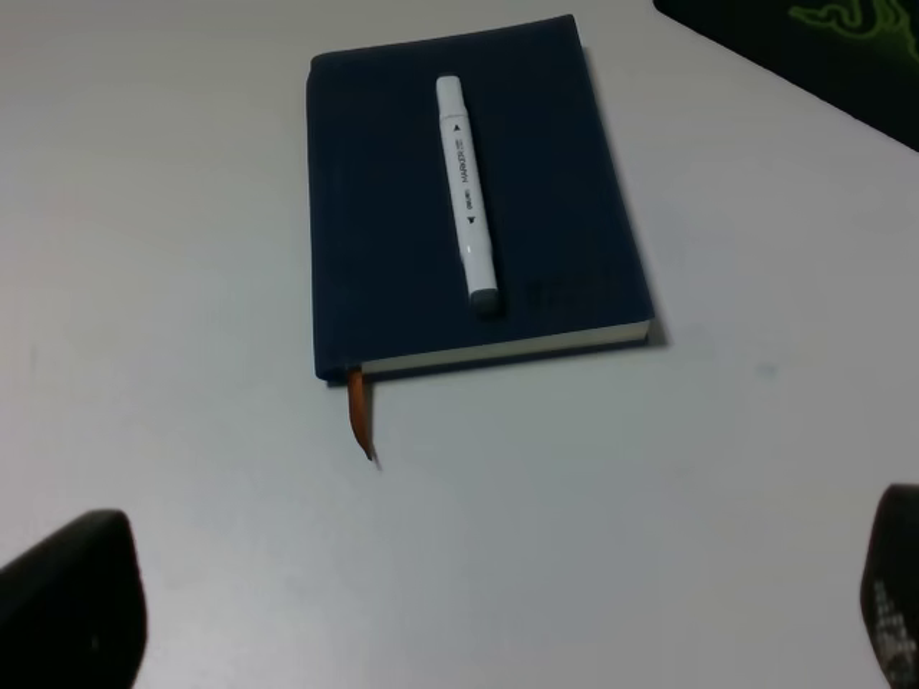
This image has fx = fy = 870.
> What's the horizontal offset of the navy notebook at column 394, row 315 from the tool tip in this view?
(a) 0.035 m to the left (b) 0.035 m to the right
a
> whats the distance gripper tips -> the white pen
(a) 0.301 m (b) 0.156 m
a
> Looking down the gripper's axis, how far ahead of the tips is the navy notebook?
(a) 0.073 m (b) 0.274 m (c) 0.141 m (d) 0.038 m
b
